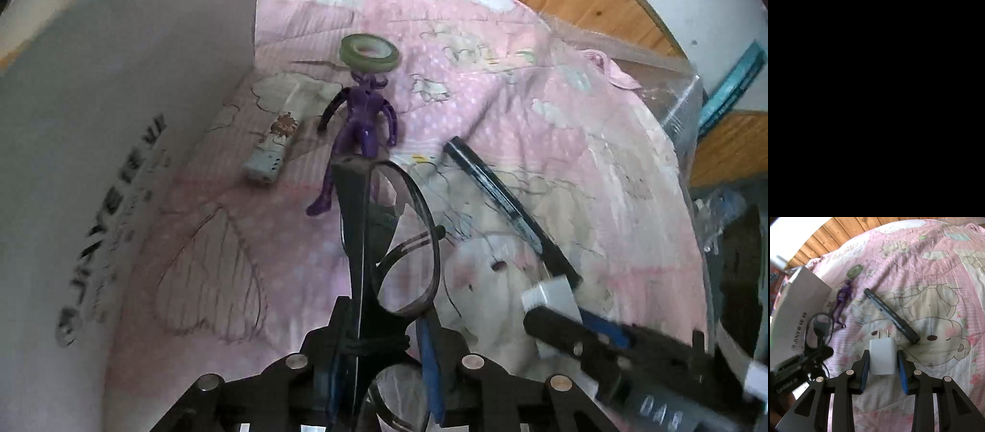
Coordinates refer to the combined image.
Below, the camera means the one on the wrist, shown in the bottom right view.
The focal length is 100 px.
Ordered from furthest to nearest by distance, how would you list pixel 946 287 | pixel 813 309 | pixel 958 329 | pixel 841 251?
pixel 841 251, pixel 813 309, pixel 946 287, pixel 958 329

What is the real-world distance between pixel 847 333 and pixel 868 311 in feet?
0.182

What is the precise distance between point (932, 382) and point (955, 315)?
102mm

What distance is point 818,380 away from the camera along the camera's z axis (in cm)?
6.4

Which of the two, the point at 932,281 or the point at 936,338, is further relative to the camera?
the point at 932,281

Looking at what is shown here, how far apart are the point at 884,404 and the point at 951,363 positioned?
108 mm

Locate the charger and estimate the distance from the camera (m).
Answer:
[883, 356], 0.106 m

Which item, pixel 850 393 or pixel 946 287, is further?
pixel 946 287

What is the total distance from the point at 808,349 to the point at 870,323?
0.116 m

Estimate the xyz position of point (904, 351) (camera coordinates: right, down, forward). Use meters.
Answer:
(0.036, 0.037, 0.130)

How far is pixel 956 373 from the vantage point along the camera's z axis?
88 mm

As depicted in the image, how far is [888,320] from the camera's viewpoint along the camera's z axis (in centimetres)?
15.7

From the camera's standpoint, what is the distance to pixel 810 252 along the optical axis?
0.461m

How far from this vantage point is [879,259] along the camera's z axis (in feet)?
0.746

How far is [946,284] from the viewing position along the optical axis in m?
0.133

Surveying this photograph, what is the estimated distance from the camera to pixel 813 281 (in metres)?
0.221

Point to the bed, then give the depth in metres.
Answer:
(950, 267), 0.138 metres

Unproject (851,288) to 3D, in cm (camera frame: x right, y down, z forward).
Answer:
(-6.1, -8.6, 22.4)

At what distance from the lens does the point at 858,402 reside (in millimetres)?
128
